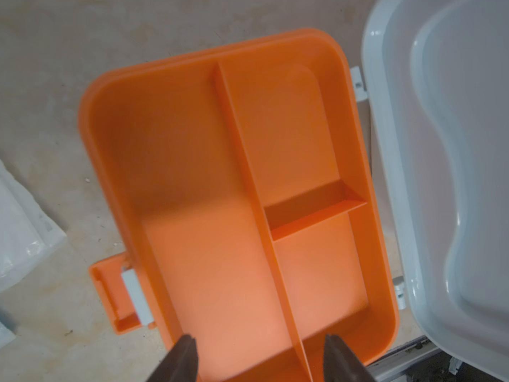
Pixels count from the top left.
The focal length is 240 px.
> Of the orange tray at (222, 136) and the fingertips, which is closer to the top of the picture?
the orange tray at (222, 136)
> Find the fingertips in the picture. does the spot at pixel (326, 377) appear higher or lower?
lower
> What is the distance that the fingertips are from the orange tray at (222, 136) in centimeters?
10.7 cm
